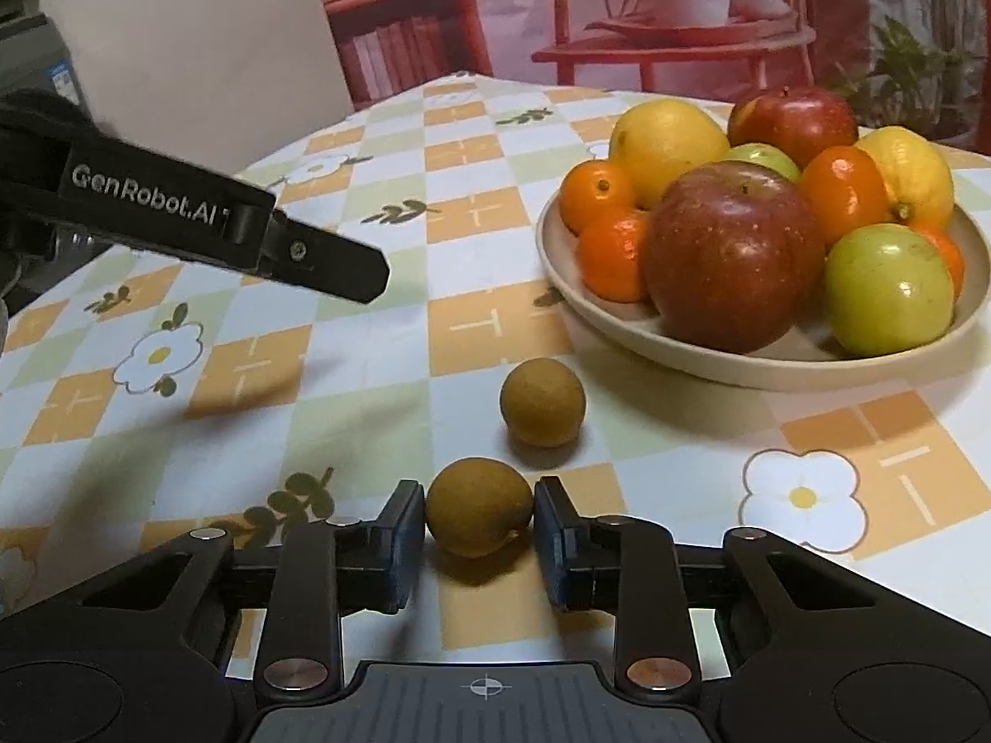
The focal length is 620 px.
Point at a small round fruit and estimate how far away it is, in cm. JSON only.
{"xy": [541, 399], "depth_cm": 18.2}
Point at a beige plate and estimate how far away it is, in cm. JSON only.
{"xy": [812, 342], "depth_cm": 19.8}
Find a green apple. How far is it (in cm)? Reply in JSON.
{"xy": [886, 280], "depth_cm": 15.5}
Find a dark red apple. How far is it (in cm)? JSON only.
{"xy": [734, 246], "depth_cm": 17.0}
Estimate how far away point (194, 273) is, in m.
0.360
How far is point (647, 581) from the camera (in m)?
0.078
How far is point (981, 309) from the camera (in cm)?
15.6
